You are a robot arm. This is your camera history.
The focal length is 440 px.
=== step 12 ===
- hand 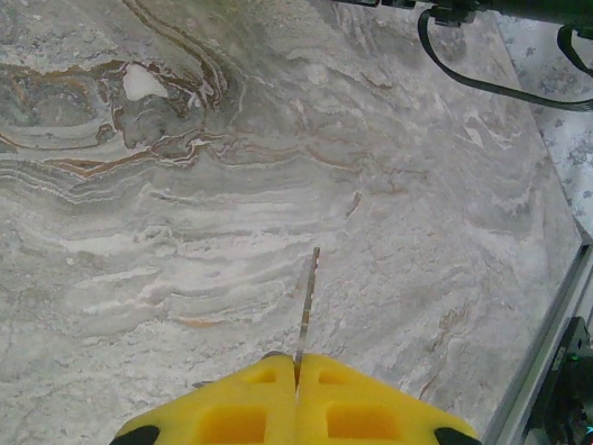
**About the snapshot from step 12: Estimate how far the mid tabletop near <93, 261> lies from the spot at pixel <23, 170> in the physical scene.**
It's about 4.2cm.

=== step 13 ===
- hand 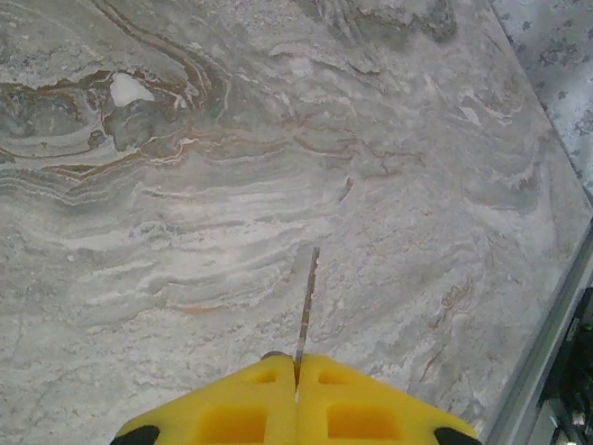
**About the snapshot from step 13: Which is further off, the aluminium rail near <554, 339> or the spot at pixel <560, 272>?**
The spot at pixel <560, 272>, by depth.

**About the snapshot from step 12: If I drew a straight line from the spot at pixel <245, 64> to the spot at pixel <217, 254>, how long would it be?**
Just about 11.6cm.

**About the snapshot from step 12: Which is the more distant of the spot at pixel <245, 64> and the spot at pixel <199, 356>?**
The spot at pixel <245, 64> is further.

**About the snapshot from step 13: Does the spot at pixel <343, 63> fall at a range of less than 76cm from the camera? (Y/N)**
Y.

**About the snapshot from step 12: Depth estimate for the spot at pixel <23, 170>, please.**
15.6cm.

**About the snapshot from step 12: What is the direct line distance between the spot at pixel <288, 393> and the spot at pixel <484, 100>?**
I'd say 51.9cm.

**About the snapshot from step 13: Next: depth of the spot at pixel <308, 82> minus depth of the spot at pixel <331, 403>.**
About 23.4cm further away.

